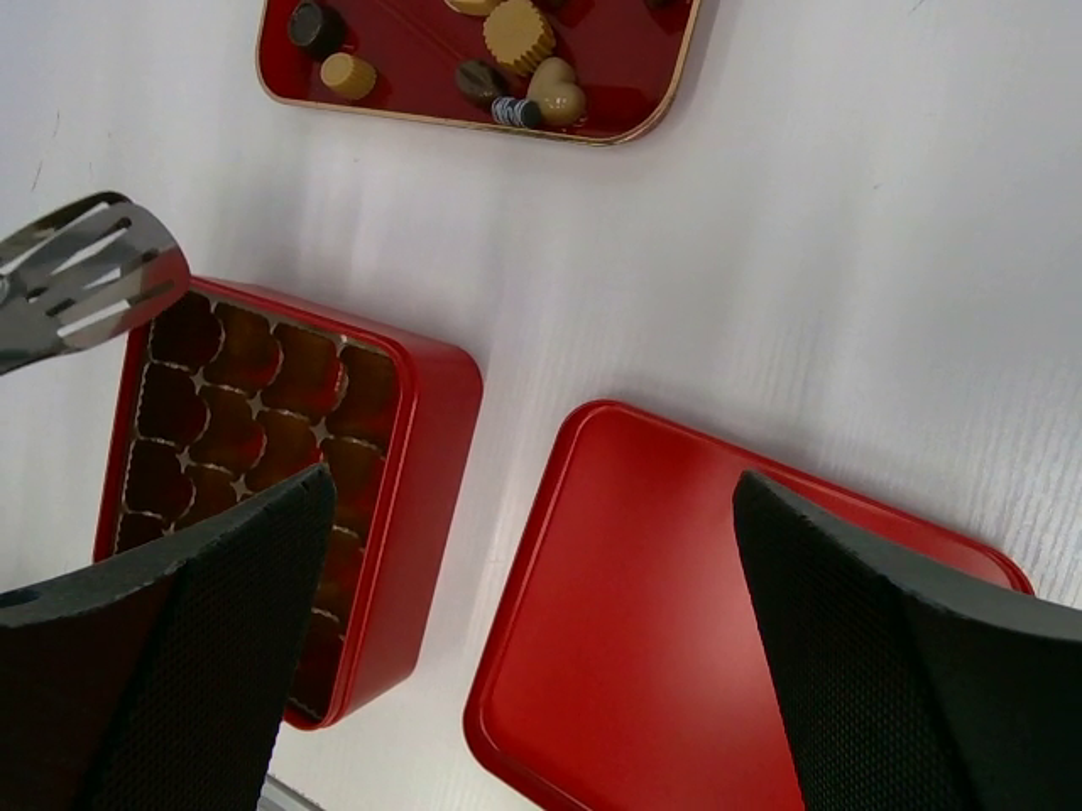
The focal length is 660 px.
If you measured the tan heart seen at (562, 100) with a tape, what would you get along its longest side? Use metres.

around 0.030 m

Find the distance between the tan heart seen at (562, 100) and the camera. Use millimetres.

About 286 mm.

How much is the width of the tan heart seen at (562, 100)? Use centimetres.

Roughly 2.0 cm.

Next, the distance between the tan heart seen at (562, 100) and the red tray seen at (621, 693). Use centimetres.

It comes to 26.1 cm.

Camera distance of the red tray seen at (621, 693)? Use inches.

The depth is 11.5 in.

